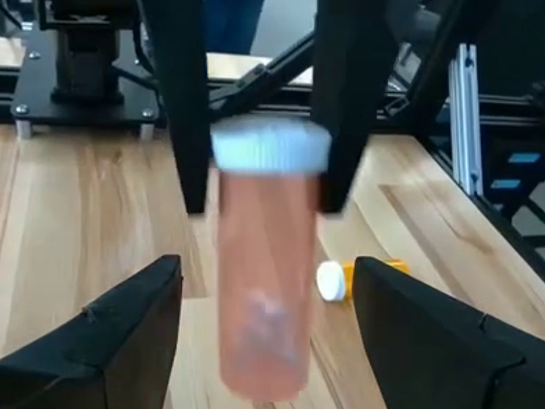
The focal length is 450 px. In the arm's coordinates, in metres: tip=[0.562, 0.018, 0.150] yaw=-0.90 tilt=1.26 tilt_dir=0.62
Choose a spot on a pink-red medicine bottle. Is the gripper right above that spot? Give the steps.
Pink-red medicine bottle: at (264, 292)
Spot straight below the gripper: (276, 278)
Gap right in the picture ≈ -0.003 m
Gap up in the picture ≈ -0.005 m
Picture right, in the arm's axes = (cos(yaw), sin(yaw)) = (cos(-0.90), sin(-0.90)) = (0.622, -0.783)
Picture up, in the arm's axes = (-sin(yaw), cos(yaw)) = (0.783, 0.622)
Move = gap right × picture right + gap up × picture up = -0.003 × (0.622, -0.783) + (-0.005) × (0.783, 0.622) = (-0.006, -0.001) m
Target = tip + move = (0.562, 0.018) + (-0.006, -0.001) = (0.556, 0.017) m
Length of the move = √((-0.006)² + (-0.001)²) = 0.006 m
Lined up (within 0.02 m)? 0.006 < 0.02, so yes
